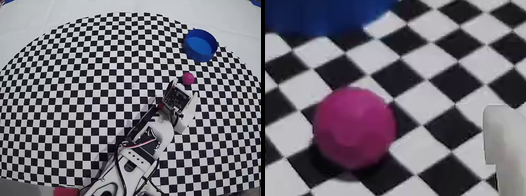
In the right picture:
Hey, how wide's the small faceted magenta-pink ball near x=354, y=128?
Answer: about 3.2 cm
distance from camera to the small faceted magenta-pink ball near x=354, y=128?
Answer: about 22.0 cm
